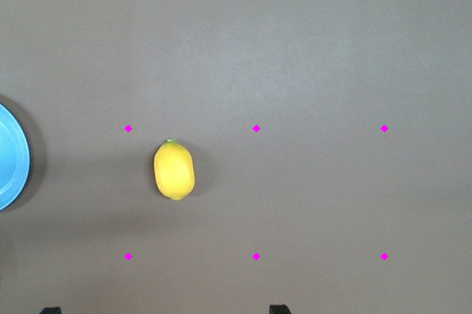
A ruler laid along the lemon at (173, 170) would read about 9 cm.
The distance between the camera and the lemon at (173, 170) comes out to 50 cm.
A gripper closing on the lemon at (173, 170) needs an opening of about 6 cm.
